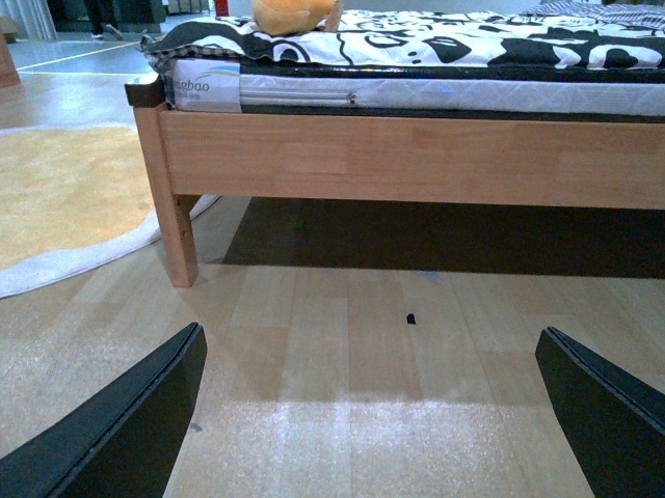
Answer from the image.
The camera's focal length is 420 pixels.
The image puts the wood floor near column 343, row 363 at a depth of 777 millimeters.
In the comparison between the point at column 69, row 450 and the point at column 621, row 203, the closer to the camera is the point at column 69, row 450.
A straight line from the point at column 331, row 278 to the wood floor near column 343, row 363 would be 273 millimeters long.
